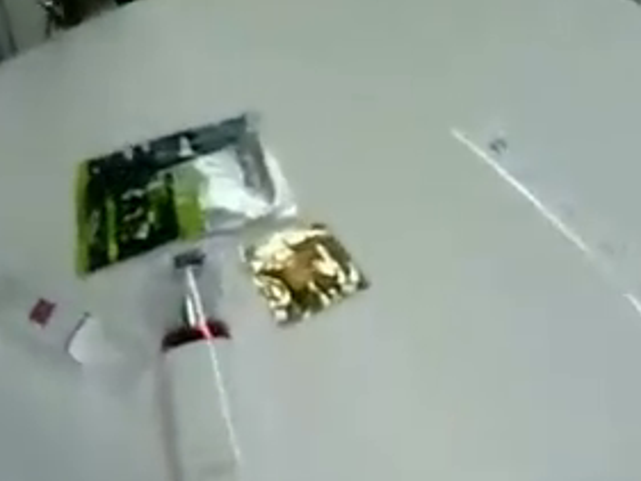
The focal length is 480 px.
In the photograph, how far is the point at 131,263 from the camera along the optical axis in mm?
308

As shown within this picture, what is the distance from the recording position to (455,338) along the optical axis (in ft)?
0.901

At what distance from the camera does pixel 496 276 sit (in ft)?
0.989

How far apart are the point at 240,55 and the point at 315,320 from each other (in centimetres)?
30.5

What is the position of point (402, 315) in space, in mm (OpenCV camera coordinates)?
(49, 45, 284)

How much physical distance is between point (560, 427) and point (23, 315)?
12.85 inches

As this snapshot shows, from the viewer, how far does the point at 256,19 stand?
510mm

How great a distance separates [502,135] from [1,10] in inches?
72.04

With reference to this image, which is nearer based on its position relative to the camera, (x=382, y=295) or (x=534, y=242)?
(x=382, y=295)

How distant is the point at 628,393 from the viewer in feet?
0.819

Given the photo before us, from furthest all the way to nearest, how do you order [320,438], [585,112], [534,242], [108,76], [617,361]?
1. [108,76]
2. [585,112]
3. [534,242]
4. [617,361]
5. [320,438]

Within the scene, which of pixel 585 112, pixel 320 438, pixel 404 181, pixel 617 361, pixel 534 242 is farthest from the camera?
pixel 585 112

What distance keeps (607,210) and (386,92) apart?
0.707 feet

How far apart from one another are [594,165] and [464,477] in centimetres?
29.1

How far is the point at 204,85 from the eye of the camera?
0.429 metres

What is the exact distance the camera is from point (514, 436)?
0.779 ft

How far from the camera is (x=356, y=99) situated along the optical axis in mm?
412

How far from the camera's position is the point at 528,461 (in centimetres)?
22.8

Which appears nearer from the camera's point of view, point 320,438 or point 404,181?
point 320,438

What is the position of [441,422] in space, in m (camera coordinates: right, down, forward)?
(0.067, 0.098, 0.244)

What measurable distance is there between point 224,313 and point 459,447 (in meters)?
0.157

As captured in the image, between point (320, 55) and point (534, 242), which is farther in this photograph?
point (320, 55)

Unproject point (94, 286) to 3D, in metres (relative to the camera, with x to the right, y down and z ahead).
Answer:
(-0.151, 0.028, 0.298)
